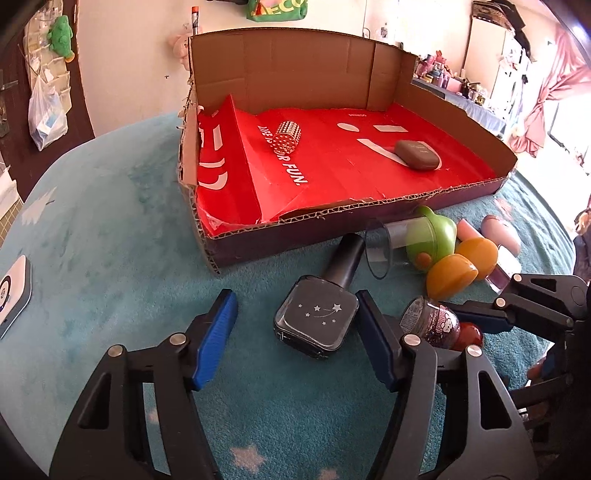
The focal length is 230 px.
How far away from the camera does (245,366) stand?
9.5 centimetres

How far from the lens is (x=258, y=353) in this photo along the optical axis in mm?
100

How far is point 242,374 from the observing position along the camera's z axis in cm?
9.2

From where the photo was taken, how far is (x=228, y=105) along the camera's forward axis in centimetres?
25.4

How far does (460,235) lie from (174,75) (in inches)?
53.90

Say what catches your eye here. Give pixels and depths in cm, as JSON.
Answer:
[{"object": "black square bottle", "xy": [316, 321], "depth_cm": 9.3}, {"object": "brown oval case", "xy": [417, 155], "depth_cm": 21.3}, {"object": "studded silver cylinder", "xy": [286, 138], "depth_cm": 20.5}, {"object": "cardboard box", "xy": [367, 214], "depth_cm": 12.7}]

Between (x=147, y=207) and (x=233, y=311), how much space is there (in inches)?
4.93

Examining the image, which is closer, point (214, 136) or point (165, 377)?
point (165, 377)

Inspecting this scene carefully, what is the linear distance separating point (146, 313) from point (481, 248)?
0.231 m

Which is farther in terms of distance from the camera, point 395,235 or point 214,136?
point 214,136

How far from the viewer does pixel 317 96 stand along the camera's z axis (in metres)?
0.309

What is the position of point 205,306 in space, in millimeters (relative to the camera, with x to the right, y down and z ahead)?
(-48, 39, 114)

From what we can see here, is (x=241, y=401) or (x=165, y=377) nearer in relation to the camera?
(x=165, y=377)

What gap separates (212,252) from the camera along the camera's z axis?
10.9 centimetres

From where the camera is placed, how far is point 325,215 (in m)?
0.111

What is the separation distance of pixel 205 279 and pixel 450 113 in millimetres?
380

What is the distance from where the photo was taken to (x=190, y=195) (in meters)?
0.084

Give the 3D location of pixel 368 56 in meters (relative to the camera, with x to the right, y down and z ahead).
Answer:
(0.122, -0.292, 0.271)
